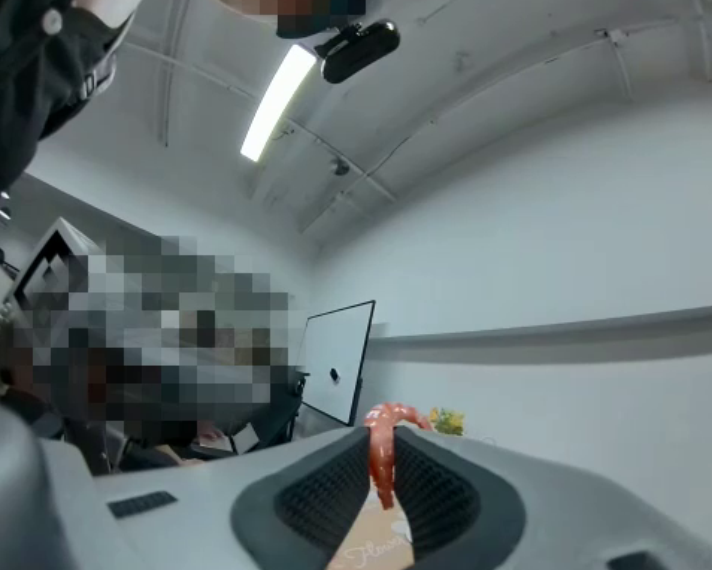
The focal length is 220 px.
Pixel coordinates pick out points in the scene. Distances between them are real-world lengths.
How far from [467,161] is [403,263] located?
0.90 meters

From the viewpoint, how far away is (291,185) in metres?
2.47

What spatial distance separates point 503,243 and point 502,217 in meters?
0.18

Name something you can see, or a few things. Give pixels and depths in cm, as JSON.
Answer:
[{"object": "shrimp", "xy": [381, 448], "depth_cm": 8.9}]

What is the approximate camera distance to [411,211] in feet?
5.85

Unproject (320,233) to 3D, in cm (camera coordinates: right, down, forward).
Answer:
(-46.2, -66.4, 293.0)

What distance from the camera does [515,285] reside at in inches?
34.91

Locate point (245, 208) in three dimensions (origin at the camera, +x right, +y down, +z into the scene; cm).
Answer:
(-133.6, -94.8, 264.0)

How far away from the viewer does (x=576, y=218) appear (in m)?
0.73

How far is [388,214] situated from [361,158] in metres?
0.57

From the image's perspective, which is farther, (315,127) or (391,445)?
(315,127)

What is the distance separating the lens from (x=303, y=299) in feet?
9.46

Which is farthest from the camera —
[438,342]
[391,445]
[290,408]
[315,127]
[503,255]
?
[315,127]

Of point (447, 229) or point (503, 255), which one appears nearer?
point (503, 255)

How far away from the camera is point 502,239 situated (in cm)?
103.5

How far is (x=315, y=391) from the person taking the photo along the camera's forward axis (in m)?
1.62

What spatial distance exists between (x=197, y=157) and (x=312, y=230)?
1672mm

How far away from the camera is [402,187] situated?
1989 millimetres
